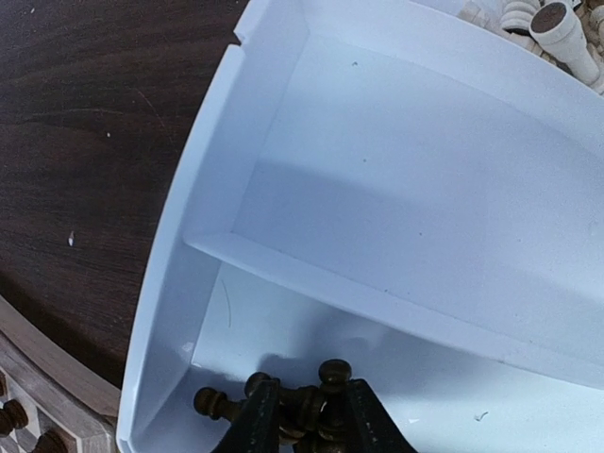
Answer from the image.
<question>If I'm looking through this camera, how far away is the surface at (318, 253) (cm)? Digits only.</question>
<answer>10.4</answer>
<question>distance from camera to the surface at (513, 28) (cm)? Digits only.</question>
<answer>7.9</answer>
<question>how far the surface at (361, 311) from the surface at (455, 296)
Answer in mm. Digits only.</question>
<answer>45</answer>
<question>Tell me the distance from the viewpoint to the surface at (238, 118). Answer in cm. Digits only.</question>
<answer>7.9</answer>
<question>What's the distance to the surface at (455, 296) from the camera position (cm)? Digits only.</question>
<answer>9.7</answer>
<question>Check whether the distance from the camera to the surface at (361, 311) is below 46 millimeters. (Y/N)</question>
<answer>N.</answer>
